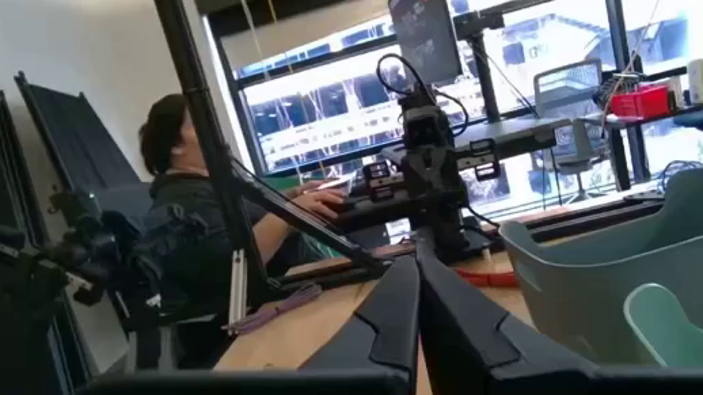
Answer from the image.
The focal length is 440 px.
Q1. I want to know how far the surface at [79, 345] is from the camera. Round it.
A1. 284 cm from the camera.

Q2. Which one is deeper in the image, the surface at [407, 265] or the surface at [698, 7]?
A2. That's the surface at [698, 7].

Q3. Can you tell how far the surface at [122, 67] is from the camera? Round it.
A3. The depth is 300 cm.

Q4. Determine whether the surface at [133, 11] is located at a distance greater than 700 cm from the camera. Answer yes or no.
A4. No.

Q5. Calculate the distance from the surface at [407, 265] to the surface at [698, 7]. Round it.
A5. Roughly 430 cm.

Q6. Find the depth of the surface at [95, 331]. Round it.
A6. 306 cm.

